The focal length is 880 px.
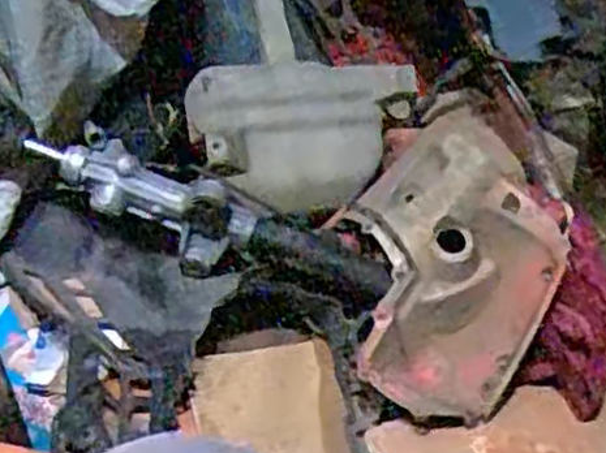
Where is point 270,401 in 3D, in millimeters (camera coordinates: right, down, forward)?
(-36, 195, 991)

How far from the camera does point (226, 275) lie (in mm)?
1031

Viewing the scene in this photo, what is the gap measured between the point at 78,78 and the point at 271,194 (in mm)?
273

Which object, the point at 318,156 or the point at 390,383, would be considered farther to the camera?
the point at 318,156

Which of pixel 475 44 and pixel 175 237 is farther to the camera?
pixel 475 44

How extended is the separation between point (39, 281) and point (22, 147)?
17.5 cm

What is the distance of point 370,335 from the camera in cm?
100.0

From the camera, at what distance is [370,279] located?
1.029 meters

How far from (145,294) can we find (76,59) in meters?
0.291

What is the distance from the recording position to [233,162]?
104.9 cm

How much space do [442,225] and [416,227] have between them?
0.030 metres

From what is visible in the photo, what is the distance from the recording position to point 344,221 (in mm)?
1043

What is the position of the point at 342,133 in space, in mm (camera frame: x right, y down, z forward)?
(50, -119, 1122)

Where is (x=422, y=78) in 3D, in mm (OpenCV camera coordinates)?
(166, -205, 1216)

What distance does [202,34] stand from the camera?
110.0 cm

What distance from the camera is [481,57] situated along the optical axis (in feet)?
3.843

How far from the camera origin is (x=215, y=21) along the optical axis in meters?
1.100

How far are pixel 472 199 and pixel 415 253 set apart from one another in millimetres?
89

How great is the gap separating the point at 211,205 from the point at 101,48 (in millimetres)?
229

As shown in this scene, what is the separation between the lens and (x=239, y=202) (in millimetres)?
1021

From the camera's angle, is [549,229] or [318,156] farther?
[318,156]
